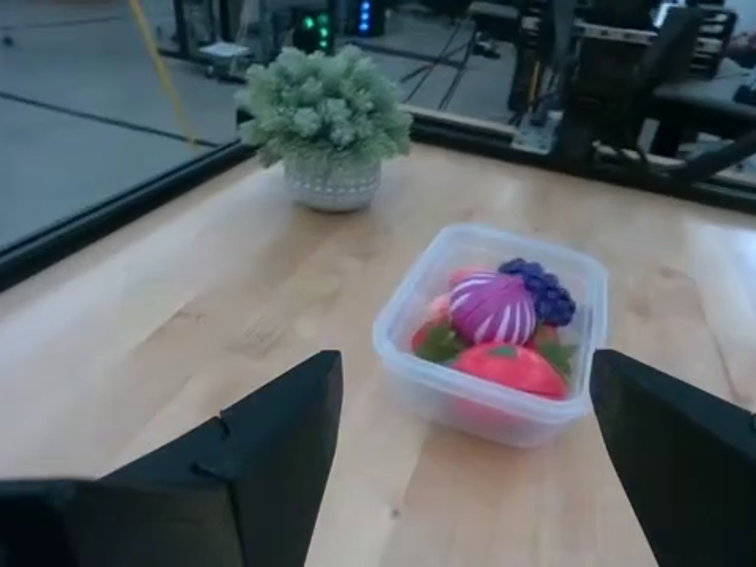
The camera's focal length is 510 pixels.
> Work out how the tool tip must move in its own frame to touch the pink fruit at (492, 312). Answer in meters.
0.029 metres to the right / 0.061 metres down / 0.181 metres forward.
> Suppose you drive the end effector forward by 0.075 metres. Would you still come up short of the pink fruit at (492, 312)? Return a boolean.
True
